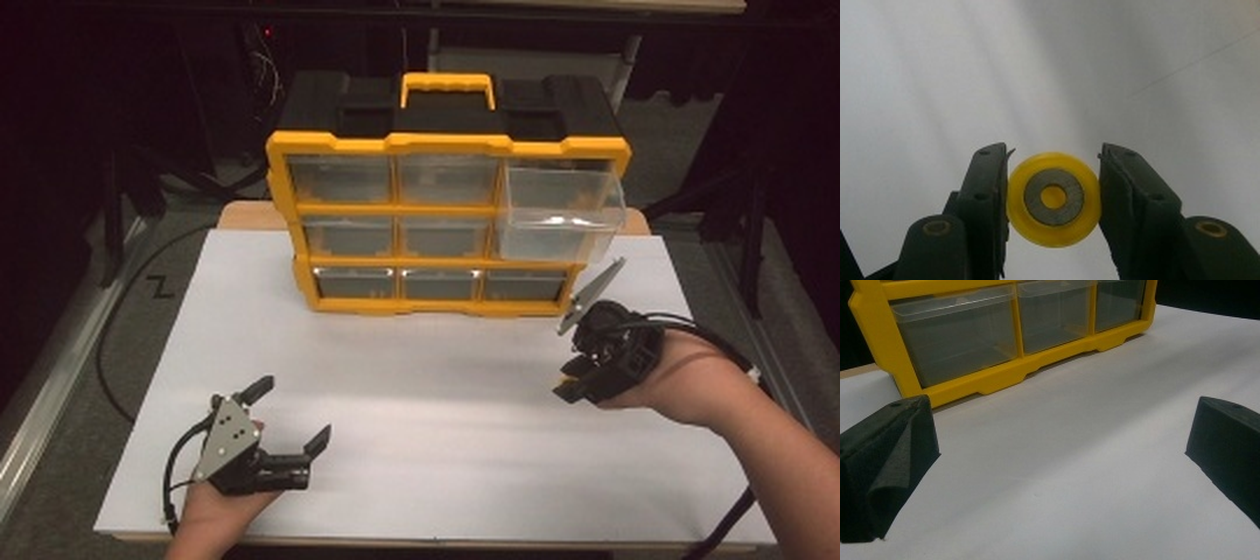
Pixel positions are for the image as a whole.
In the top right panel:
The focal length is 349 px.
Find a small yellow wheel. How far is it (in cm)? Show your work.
Location: (1029, 216)
Endpoints: (1054, 153), (1054, 247)
Size in the image = 247 - 153 = 94 px
Actual size: about 2.4 cm
Depth = focal length * actual size / size in the image = 349 * 2.4 / 94 = 8.9 cm
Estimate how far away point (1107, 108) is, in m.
0.231
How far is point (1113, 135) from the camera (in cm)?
23.1
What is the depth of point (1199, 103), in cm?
23.0
